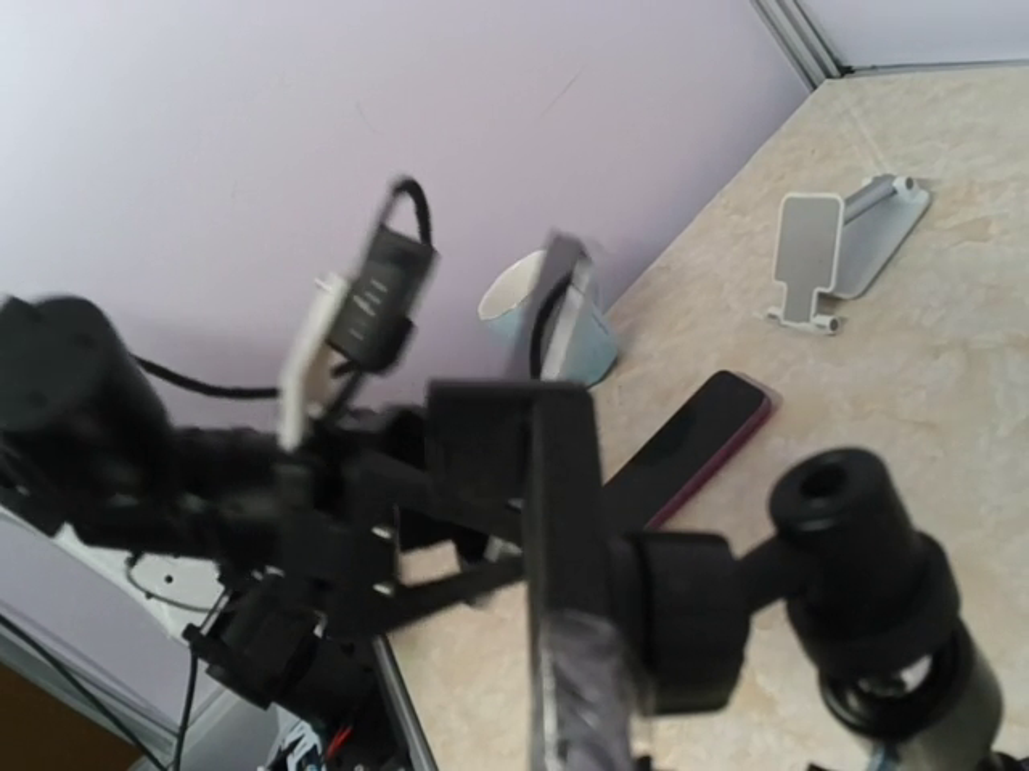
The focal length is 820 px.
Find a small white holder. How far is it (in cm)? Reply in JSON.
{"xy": [838, 241], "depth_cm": 52.8}
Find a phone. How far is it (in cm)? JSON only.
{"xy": [730, 405], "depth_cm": 55.2}
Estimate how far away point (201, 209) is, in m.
0.701
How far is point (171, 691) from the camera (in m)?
0.794
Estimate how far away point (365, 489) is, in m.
0.271
